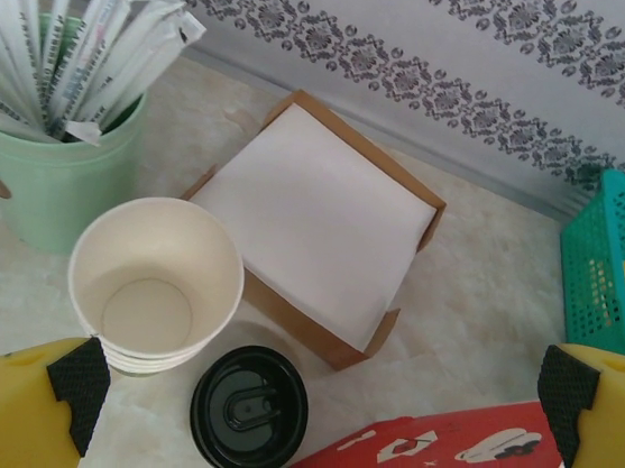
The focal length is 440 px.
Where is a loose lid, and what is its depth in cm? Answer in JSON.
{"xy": [249, 406], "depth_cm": 34.4}
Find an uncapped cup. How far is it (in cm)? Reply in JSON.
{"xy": [154, 283], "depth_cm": 32.7}
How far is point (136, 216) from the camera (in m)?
0.252
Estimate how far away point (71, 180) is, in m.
0.274
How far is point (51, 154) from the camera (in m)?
0.248
